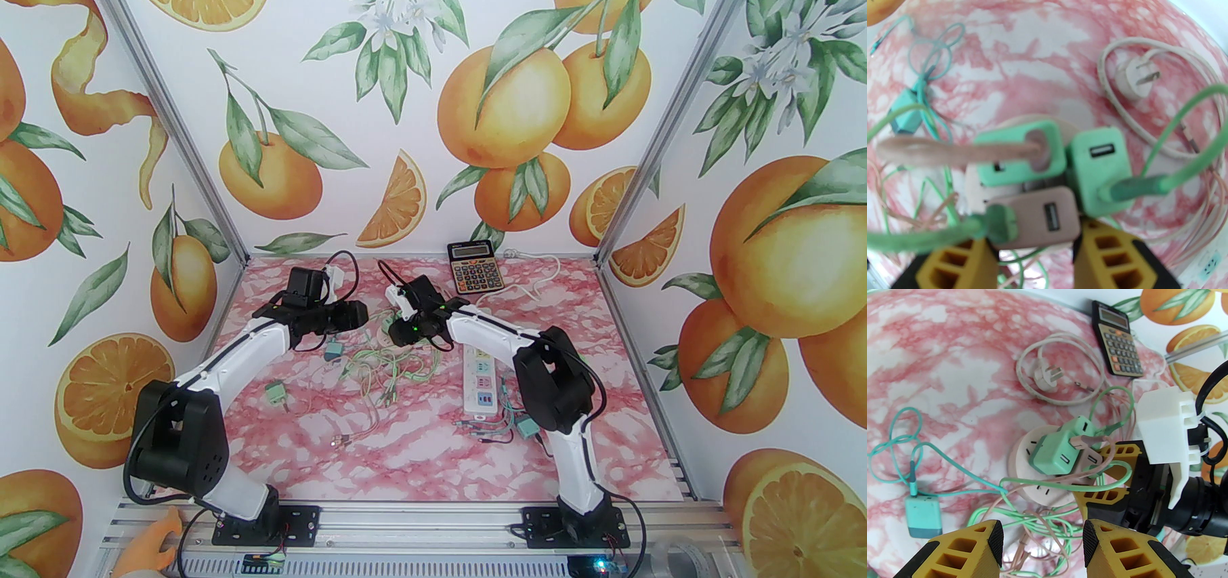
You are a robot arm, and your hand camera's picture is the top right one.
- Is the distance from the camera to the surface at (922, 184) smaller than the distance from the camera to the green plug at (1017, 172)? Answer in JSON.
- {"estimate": false}
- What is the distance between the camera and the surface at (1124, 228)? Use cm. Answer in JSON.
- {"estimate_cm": 13.9}
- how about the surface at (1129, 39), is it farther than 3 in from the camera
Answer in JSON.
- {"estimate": true}
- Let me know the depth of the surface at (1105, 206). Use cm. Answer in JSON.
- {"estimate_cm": 7.5}
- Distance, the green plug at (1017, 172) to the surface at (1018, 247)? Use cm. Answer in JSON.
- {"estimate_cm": 3.4}
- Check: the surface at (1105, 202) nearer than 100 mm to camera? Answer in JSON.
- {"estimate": true}
